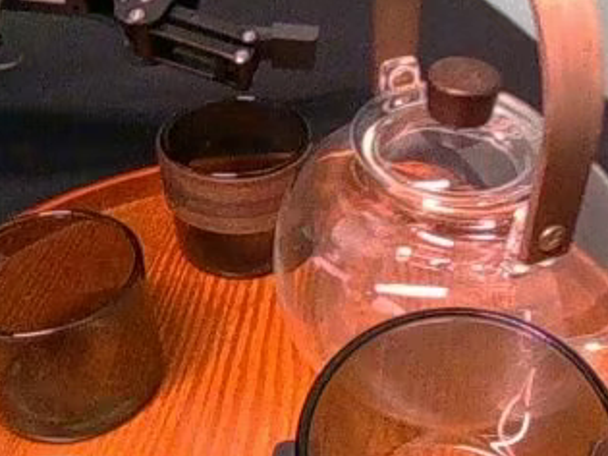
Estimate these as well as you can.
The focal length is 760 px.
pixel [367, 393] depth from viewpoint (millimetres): 186
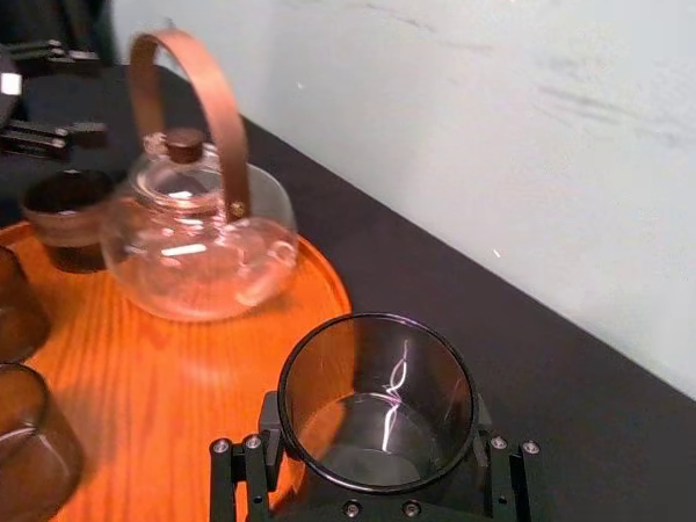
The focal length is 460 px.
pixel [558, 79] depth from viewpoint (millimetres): 305
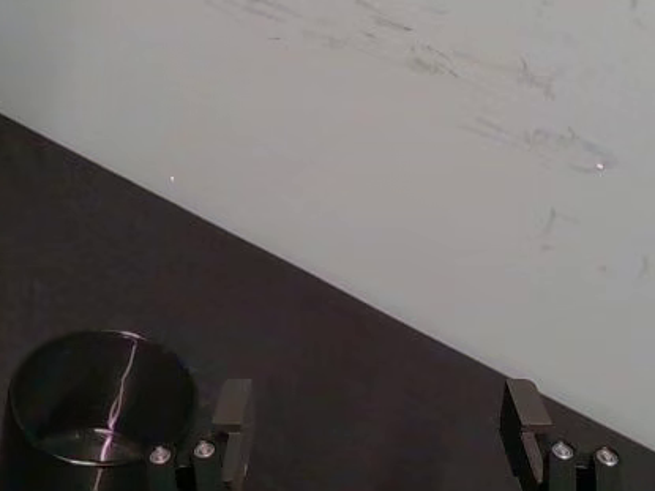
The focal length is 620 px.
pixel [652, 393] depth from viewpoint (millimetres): 389
